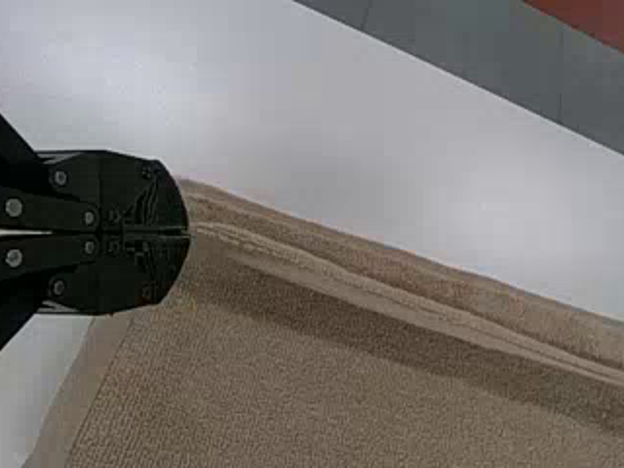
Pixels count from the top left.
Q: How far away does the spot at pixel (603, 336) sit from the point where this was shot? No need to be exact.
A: 29 cm.
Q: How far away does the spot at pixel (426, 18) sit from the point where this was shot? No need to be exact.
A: 153 cm.
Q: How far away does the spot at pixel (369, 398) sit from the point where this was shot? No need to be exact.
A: 24 cm.
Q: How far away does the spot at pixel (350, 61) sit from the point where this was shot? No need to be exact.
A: 32 cm.
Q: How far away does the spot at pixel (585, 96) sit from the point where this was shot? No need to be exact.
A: 163 cm.
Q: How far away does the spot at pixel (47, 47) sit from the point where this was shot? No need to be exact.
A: 26 cm.
